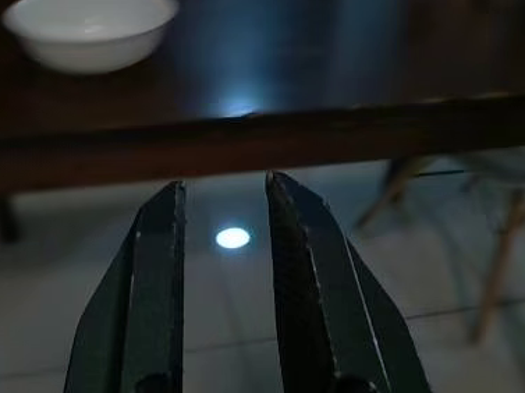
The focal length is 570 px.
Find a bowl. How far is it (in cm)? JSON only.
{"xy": [95, 27], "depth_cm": 57.1}
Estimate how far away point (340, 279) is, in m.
0.078
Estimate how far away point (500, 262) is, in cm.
100.3
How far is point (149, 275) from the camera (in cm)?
8.0
